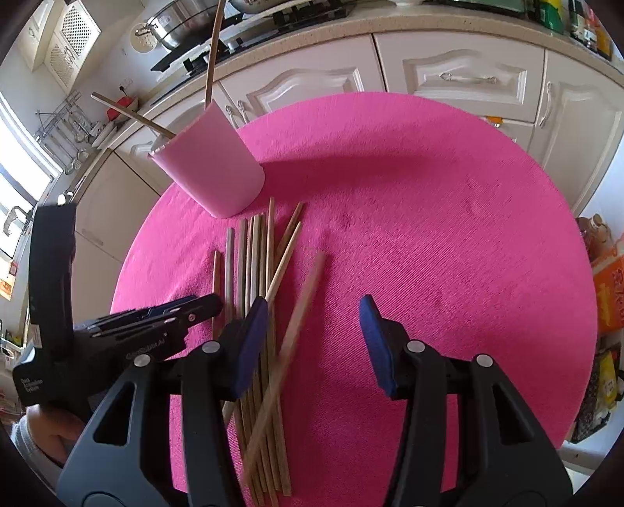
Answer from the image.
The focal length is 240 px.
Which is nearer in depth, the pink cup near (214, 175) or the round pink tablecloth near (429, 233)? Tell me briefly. The round pink tablecloth, I think.
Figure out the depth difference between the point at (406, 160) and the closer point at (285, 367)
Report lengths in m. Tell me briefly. Around 0.059 metres, I think.
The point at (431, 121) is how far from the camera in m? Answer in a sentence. It's 0.223 metres away.
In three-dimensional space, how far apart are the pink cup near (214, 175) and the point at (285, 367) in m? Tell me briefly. Roughly 0.175 metres.
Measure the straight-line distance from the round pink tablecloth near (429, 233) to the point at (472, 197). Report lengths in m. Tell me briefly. Roughly 0.054 metres.
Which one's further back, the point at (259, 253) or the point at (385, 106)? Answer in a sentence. That would be the point at (385, 106).
